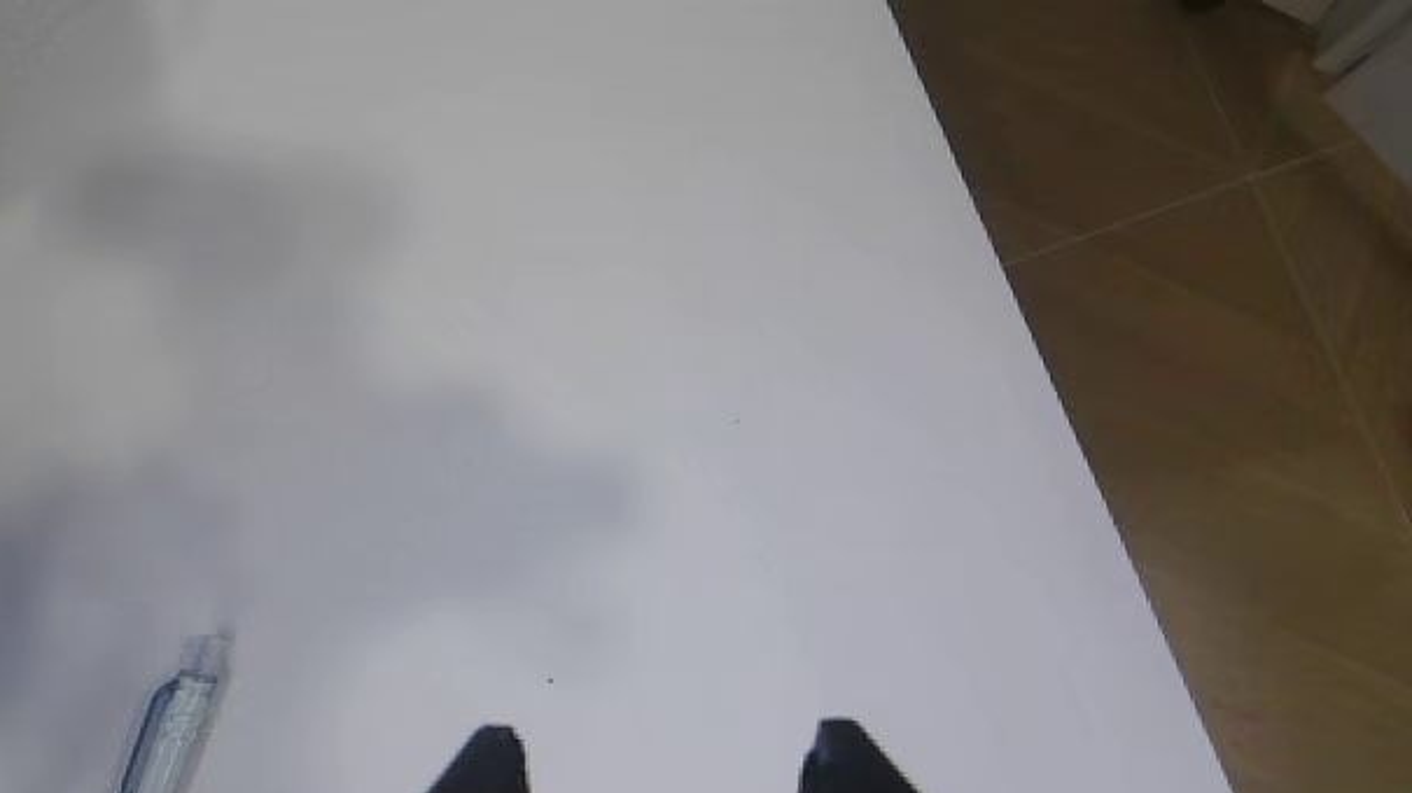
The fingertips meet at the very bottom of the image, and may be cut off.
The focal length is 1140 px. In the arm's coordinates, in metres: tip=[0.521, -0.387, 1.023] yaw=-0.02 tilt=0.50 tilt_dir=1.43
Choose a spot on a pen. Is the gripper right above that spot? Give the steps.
Pen: at (176, 724)
Going straight down, the gripper lands at: (596, 648)
Error right in the image ~ -0.121 m
Error up in the image ~ -0.020 m
Image right, in the arm's axes = (cos(yaw), sin(yaw)) = (cos(-0.02), sin(-0.02)) = (1.000, -0.020)
Image up, in the arm's axes = (-sin(yaw), cos(yaw)) = (0.020, 1.000)
Move = error right * image right + error up * image up = -0.121 * (1.000, -0.020) + (-0.020) * (0.020, 1.000) = (-0.121, -0.018) m
Goal = tip + move = (0.521, -0.387) + (-0.121, -0.018) = (0.400, -0.405) m
Distance to move = sqrt((-0.121)**2 + (-0.018)**2) = 0.122 m
Lined up (within 0.02 m)? 0.122 >= 0.02, so no
